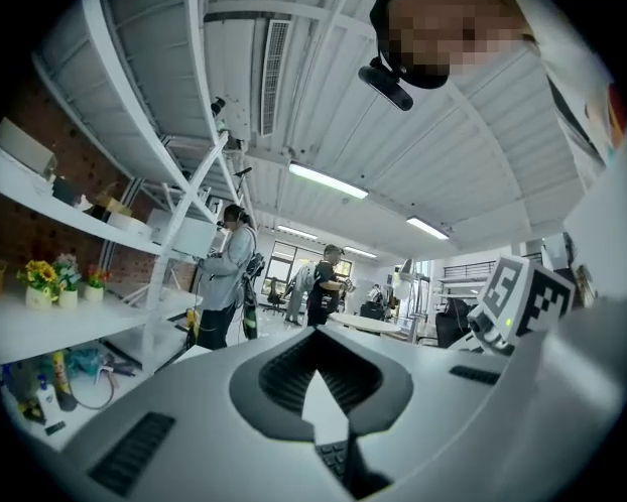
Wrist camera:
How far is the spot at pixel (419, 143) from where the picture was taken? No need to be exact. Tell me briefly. Somewhere near 149 cm.
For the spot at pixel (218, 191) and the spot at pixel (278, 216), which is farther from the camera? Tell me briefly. the spot at pixel (278, 216)
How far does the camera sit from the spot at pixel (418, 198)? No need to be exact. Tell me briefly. 246 cm or so.
